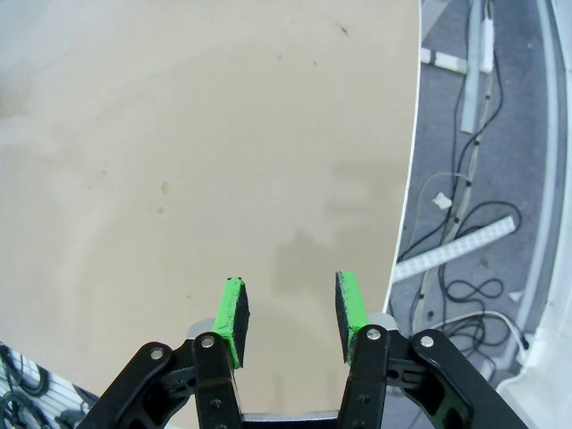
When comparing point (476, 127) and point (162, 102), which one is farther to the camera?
point (476, 127)

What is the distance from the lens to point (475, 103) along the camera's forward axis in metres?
1.054

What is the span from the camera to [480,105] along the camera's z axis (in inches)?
41.40

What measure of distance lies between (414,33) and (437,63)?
1019 mm

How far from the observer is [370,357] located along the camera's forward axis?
0.093 m

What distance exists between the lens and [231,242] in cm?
29.8

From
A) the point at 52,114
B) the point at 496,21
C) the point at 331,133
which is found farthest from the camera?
the point at 496,21

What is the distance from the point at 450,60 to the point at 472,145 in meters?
0.347

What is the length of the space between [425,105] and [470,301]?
30.96 inches

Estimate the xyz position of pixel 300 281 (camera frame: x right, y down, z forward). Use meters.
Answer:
(0.013, 0.056, 0.296)

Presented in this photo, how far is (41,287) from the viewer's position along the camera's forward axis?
0.333 m

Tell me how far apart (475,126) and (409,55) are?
1.027 meters

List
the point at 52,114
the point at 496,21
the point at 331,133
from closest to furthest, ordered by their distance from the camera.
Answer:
1. the point at 331,133
2. the point at 52,114
3. the point at 496,21

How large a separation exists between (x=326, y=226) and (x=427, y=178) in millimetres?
964

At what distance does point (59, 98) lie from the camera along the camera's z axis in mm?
303

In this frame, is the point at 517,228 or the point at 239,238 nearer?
the point at 239,238

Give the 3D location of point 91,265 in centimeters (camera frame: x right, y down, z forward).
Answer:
(-22.0, 5.1, 31.9)

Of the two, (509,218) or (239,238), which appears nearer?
(239,238)

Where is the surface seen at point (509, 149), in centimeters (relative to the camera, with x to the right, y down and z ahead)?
(88.6, -28.3, 105.4)

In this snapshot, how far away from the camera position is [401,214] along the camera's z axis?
0.917 feet

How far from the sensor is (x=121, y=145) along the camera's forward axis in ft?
0.982

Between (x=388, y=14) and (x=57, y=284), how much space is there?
47.8cm

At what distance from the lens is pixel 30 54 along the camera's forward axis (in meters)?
0.303
